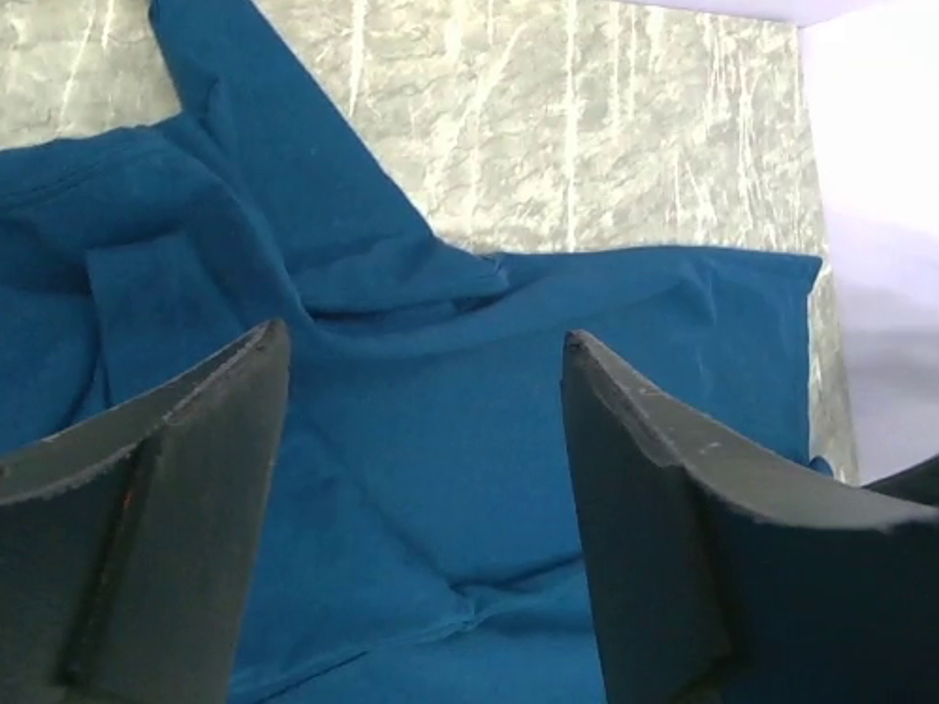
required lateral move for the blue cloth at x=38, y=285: left
